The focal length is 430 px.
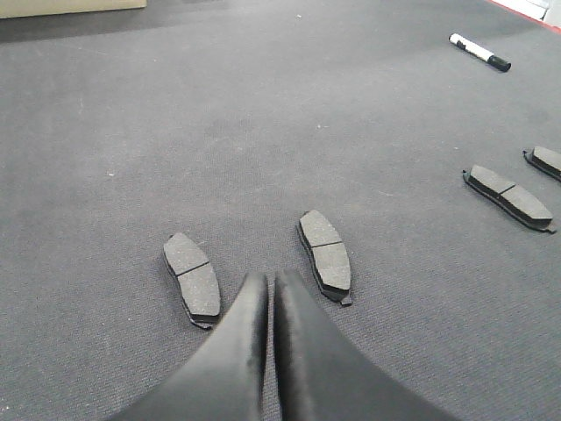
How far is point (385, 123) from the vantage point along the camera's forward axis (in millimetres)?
611

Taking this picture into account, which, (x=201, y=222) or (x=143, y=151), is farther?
(x=143, y=151)

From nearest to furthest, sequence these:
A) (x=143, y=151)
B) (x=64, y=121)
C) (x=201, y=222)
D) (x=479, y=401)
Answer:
(x=479, y=401) < (x=201, y=222) < (x=143, y=151) < (x=64, y=121)

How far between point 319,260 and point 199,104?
13.25 inches

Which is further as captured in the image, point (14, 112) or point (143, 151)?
point (14, 112)

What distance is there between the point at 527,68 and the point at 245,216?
1.961 ft

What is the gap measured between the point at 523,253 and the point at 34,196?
519 mm

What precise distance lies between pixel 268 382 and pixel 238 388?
293 mm

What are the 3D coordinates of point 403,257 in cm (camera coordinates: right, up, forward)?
(13.0, -6.4, 42.8)

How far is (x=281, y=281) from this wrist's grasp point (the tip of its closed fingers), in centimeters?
1.6

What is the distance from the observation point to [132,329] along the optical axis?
1.193 ft

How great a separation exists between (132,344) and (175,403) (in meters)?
0.32

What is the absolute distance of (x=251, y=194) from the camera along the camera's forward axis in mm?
492

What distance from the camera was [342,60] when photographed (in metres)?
0.76

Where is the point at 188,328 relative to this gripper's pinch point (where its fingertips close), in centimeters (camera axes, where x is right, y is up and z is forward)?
(-7.0, -8.5, 24.4)

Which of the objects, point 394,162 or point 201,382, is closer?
point 201,382

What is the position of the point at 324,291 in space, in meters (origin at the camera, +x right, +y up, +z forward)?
(0.048, -0.090, 0.391)

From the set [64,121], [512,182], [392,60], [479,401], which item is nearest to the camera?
[479,401]

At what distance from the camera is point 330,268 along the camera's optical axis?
0.40m

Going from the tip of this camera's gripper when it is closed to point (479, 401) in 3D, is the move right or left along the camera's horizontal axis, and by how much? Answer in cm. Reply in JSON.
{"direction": "right", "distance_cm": 15.6}

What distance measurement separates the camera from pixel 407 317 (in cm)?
37.9

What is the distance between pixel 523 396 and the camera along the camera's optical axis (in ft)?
1.08

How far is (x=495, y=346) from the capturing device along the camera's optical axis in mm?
361

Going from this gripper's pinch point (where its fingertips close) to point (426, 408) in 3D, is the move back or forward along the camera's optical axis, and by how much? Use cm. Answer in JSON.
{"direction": "back", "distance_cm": 6.1}

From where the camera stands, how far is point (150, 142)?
1.847ft

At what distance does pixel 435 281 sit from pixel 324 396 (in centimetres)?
37.8

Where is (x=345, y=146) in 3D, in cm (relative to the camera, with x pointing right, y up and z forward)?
(9.7, 5.9, 56.5)
